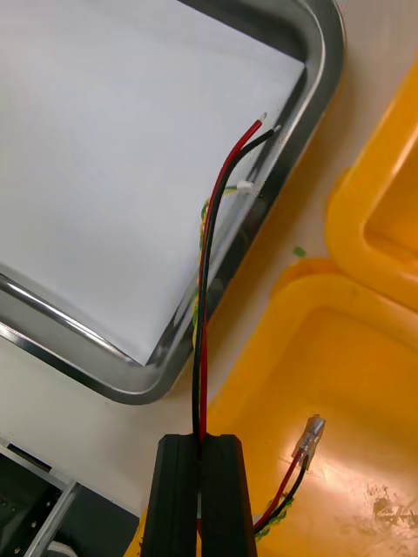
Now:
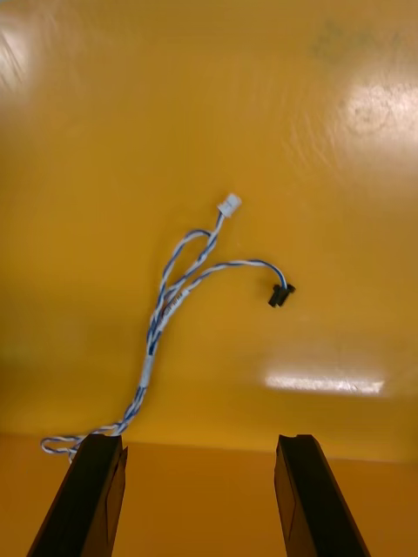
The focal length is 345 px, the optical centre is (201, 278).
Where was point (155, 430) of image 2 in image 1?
out of view
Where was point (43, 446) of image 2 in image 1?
out of view
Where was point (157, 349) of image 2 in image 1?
out of view
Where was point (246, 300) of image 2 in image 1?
out of view
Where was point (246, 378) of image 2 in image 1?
out of view
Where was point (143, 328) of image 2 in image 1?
out of view
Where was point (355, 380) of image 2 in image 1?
out of view
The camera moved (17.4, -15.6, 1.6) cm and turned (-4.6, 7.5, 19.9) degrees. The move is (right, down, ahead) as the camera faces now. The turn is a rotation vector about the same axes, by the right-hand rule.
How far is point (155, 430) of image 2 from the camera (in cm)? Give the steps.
Same point in image 1: out of view, so can't triangulate
Estimated depth: about 19.0 cm
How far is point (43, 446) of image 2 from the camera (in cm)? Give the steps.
Same point in image 1: out of view, so can't triangulate
Estimated depth: about 18.5 cm
